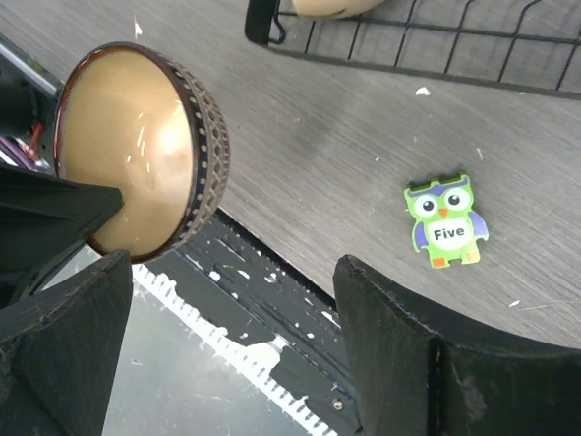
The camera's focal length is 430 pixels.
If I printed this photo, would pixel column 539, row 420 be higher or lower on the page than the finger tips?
Pixel column 539, row 420 is lower in the photo.
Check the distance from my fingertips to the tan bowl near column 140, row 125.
The tan bowl near column 140, row 125 is 13.9 cm away.
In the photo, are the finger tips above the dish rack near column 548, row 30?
No.
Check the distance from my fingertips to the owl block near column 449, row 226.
The owl block near column 449, row 226 is 24.5 cm away.
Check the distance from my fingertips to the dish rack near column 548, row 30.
The dish rack near column 548, row 30 is 29.8 cm away.
